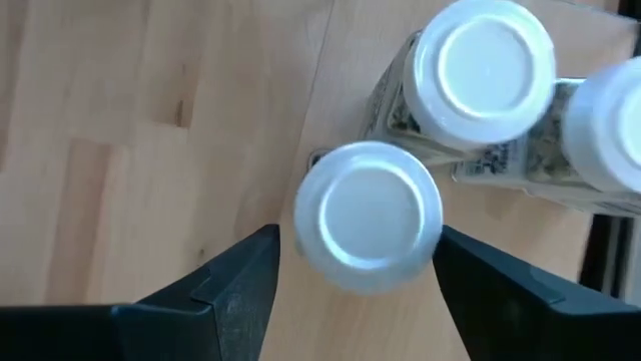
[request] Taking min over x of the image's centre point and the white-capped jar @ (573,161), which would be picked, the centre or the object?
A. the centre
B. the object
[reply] A
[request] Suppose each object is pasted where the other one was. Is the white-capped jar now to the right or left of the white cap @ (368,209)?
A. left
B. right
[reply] A
